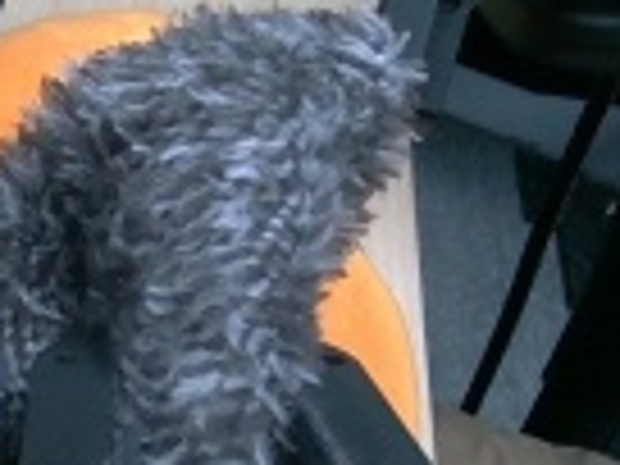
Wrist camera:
Which sits closer to the camera, the fuzzy cloth located at (139, 325) or the spot at (531, 139), in this frame? Answer: The fuzzy cloth located at (139, 325)
How much distance separates the camera from the spot at (512, 129) (inches)? Say it as you would aloud. Answer: Sixty-seven inches
What's the range from the camera to the spot at (134, 449) (inches)? Say it as you would aloud. Answer: Three inches
For this image, determine the depth of the spot at (107, 280). I need it in inches. Say it as you would aloud. Answer: Four inches
Need the camera-distance difference: the spot at (485, 161) minus the spot at (116, 321). I need it in inches. Say it as you would aloud. Answer: Sixty-one inches
Range to the spot at (294, 161) (inches)? Say it as you would aloud. Answer: Four inches
